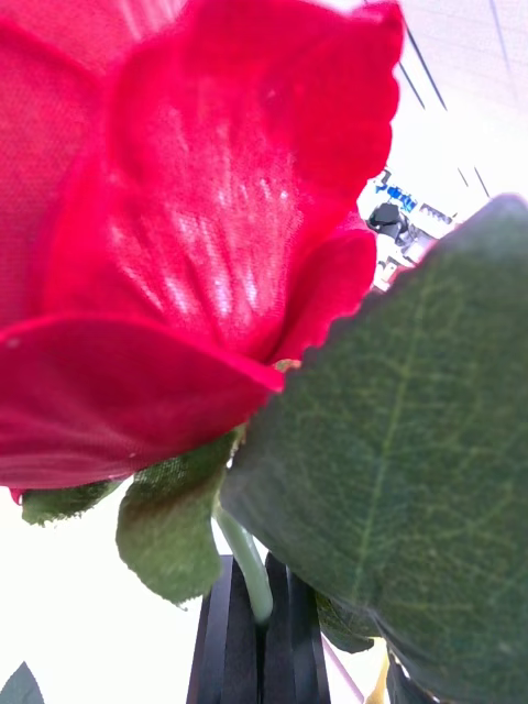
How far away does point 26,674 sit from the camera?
0.34 m

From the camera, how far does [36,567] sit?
413mm

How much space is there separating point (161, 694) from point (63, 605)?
120mm

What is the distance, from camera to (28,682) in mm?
337

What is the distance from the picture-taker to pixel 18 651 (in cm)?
34.9

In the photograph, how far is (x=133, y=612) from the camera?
17.08 inches

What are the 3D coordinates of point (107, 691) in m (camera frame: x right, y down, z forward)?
(-0.132, 0.289, 0.363)

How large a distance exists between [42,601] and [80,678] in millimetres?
74

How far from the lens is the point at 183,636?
1.457 feet

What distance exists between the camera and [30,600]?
1.264 ft

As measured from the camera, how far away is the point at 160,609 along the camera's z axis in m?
0.45

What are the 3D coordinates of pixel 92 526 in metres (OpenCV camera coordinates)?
(-0.192, 0.199, 0.488)

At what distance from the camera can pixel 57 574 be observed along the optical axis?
41.9 cm

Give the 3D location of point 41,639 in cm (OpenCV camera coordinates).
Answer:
(-18.9, 24.7, 36.5)
